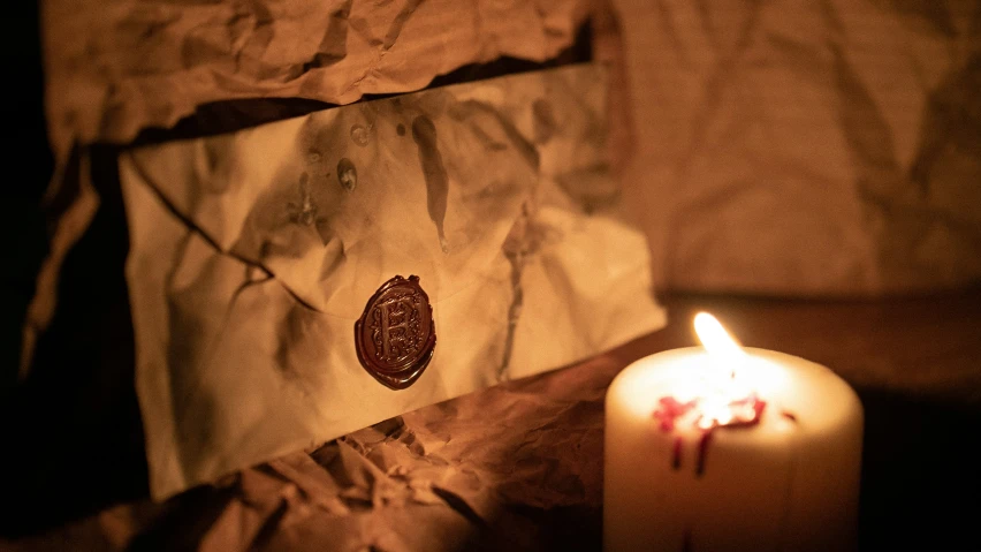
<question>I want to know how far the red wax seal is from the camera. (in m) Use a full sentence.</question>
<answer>In camera coordinates, the red wax seal has a depth of 0.405 meters.</answer>
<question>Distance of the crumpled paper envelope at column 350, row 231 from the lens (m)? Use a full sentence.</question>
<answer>From where the picture was taken, the crumpled paper envelope at column 350, row 231 is about 0.393 meters away.</answer>
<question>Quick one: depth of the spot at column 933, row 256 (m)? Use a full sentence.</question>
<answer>Judging by eye, the spot at column 933, row 256 is 0.498 meters from the camera.</answer>
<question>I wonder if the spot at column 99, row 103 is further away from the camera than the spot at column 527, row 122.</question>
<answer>No</answer>
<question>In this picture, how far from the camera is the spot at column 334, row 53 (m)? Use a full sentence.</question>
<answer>Seen from the camera, the spot at column 334, row 53 lies at a depth of 0.394 meters.</answer>
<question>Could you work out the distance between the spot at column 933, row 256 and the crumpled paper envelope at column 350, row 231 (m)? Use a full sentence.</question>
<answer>The segment joining the spot at column 933, row 256 and the crumpled paper envelope at column 350, row 231 has a length of 0.223 meters.</answer>
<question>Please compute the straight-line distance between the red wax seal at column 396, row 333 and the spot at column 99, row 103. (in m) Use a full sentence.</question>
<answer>The 3D distance between the red wax seal at column 396, row 333 and the spot at column 99, row 103 comes to 0.106 meters.</answer>
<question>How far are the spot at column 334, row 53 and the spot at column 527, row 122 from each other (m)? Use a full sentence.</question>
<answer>The estimated distance from the spot at column 527, row 122 to the spot at column 334, row 53 is 0.073 meters.</answer>
